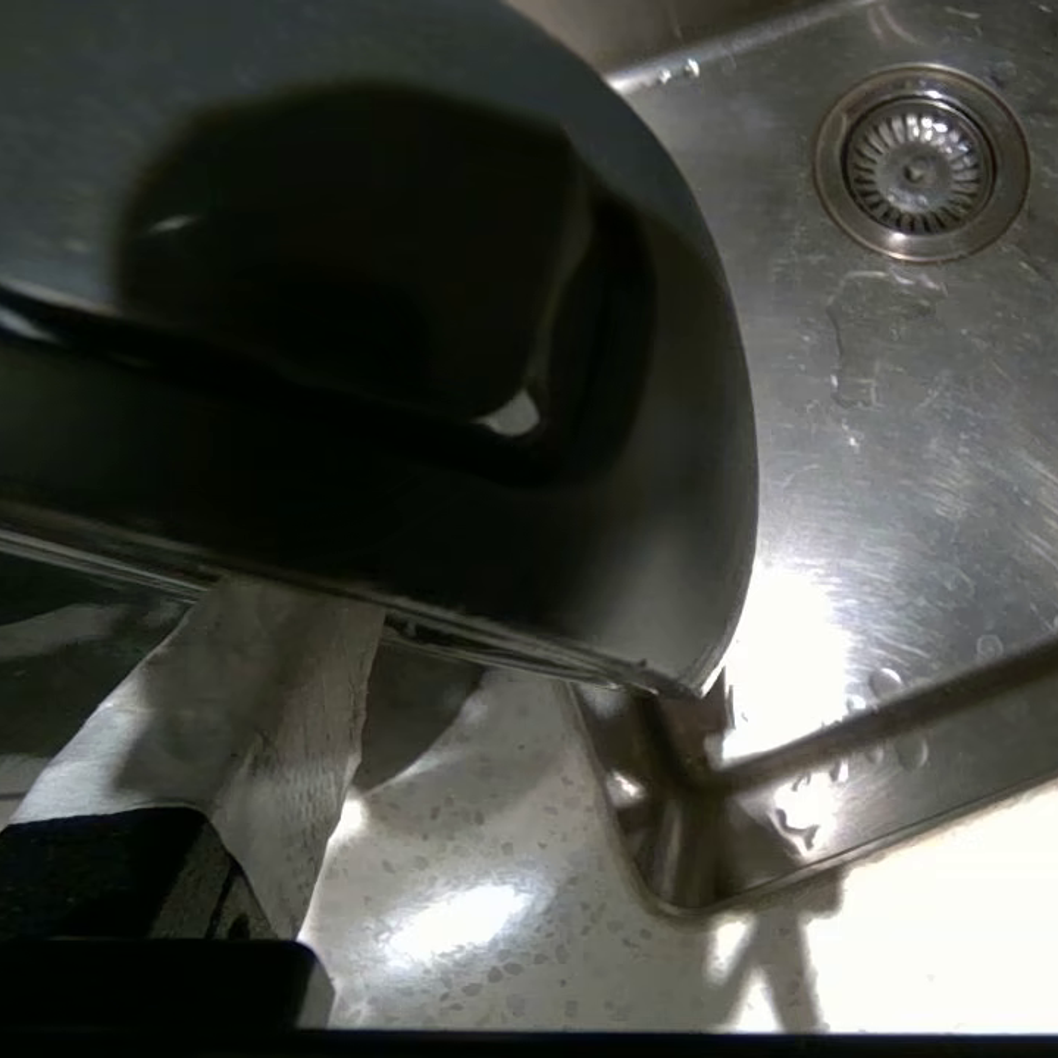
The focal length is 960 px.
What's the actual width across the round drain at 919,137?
11.7cm
